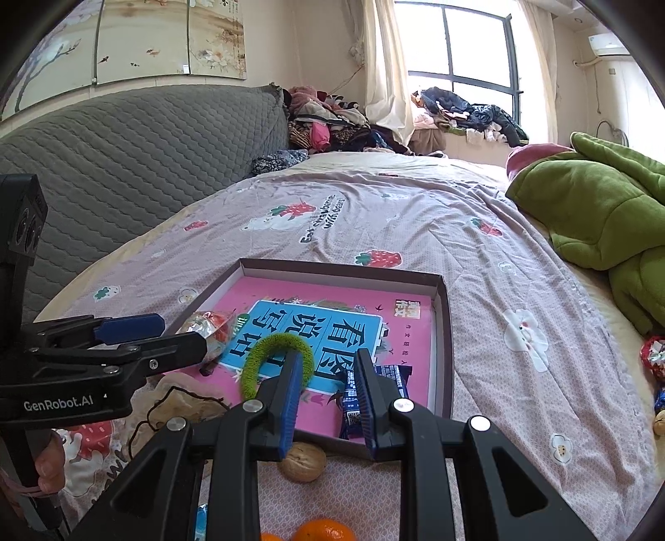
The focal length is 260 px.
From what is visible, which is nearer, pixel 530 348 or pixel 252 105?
pixel 530 348

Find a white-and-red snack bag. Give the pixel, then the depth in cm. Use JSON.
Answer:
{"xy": [208, 329], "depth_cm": 23.1}

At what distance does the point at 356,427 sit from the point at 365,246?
1.059 feet

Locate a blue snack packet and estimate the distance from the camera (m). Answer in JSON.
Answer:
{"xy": [351, 412], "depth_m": 0.170}

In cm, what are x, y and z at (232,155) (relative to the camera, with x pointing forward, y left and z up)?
(106.5, 48.1, 66.7)

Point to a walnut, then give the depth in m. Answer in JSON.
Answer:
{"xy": [302, 462], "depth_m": 0.146}

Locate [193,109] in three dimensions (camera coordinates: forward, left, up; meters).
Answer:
(0.794, 0.603, 0.803)

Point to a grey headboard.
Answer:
[125,167]

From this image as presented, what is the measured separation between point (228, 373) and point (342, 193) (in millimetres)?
569

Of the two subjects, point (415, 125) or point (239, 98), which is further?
point (415, 125)

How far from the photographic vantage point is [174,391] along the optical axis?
0.517 feet

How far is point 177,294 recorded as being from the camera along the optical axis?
1.131ft

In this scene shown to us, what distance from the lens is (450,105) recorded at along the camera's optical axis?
203.1 centimetres

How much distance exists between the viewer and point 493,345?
0.24 metres

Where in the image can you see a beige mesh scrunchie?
(183,400)

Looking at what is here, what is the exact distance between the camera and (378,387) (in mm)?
89

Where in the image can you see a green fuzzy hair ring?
(274, 343)

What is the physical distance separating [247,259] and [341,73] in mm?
2605

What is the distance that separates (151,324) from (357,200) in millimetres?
553

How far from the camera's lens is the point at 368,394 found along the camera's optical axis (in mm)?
86

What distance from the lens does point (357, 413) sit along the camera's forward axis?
168mm

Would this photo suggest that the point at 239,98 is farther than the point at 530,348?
Yes

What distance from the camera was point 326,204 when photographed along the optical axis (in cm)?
60.1
